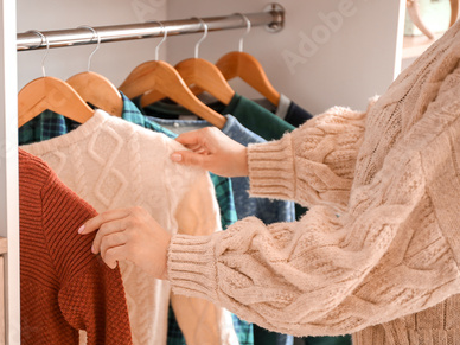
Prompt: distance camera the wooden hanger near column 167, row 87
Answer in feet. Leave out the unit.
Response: 7.6

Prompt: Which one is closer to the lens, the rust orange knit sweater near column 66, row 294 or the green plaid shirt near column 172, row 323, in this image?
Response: rust orange knit sweater

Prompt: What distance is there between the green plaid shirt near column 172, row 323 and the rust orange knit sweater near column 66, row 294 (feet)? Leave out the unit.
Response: 1.4

